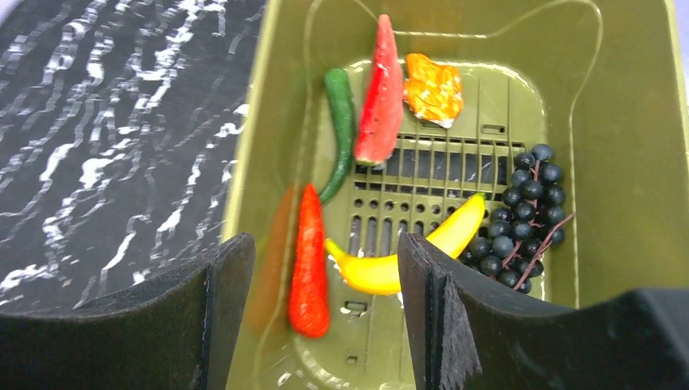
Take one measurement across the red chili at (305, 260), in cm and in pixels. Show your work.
Physical size ≈ 12.5 cm
Edge pixels: (302, 200), (310, 337)
Size in the image = √((310 - 302)² + (337 - 200)²) = 137 px
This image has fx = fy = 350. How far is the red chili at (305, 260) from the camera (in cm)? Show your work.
Depth = focal length · physical size / size in the image = 350 · 12.5 / 137 = 31.9 cm
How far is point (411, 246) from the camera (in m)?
0.122
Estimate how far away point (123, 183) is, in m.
0.416
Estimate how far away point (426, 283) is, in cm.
10.0
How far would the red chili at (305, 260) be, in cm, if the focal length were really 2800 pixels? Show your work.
Depth = focal length · physical size / size in the image = 2800 · 12.5 / 137 = 255.5 cm
